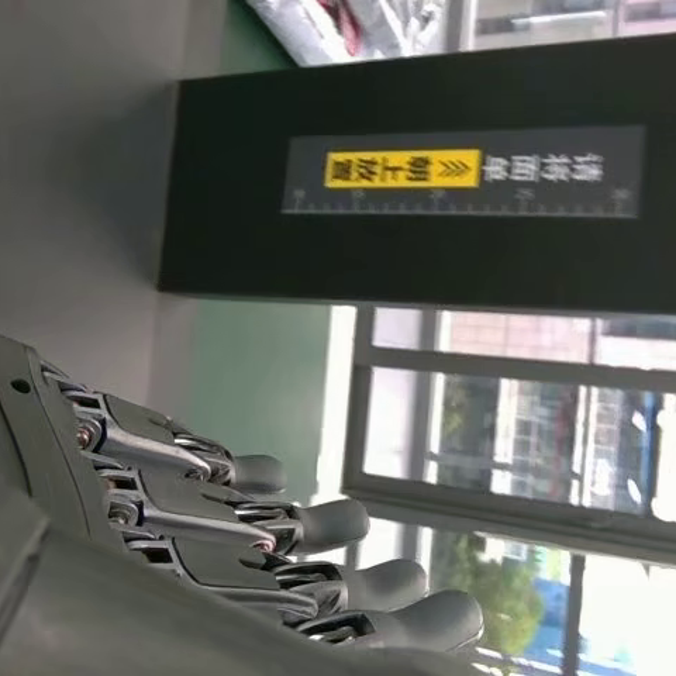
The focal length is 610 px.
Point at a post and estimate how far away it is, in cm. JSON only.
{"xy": [545, 183], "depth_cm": 32.5}
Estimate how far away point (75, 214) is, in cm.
34.6
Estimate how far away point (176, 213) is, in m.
0.409
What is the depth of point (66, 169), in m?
0.339
